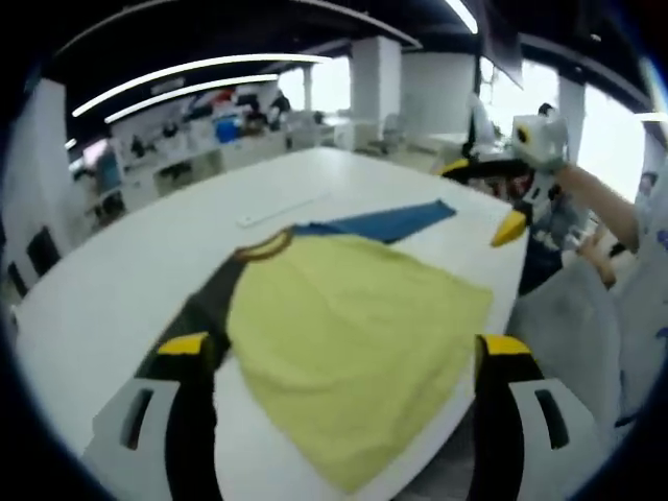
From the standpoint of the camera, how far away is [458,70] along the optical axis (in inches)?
118.12

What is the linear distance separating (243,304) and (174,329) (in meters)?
0.135

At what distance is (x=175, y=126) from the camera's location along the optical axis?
3.718 meters

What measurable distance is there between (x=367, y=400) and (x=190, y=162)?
516.2 cm

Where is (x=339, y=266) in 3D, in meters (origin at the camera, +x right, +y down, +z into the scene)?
(-0.005, 0.040, 0.398)

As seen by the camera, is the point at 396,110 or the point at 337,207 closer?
the point at 337,207

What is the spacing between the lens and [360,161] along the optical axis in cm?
99.9

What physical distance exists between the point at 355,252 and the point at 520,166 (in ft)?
1.075

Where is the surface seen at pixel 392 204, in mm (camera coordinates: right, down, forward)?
(145, -114, 617)

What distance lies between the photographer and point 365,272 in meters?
0.383

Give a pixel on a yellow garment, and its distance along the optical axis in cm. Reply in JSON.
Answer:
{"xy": [349, 344], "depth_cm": 27.0}

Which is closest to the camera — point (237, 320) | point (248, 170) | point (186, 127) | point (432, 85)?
point (237, 320)

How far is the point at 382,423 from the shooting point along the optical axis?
0.180m

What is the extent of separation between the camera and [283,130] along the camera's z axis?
7.777ft

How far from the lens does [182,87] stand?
3.333 metres

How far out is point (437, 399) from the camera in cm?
19.7

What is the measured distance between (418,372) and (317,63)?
6.059 metres

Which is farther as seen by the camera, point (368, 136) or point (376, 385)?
point (368, 136)

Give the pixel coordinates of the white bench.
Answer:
[125,271]
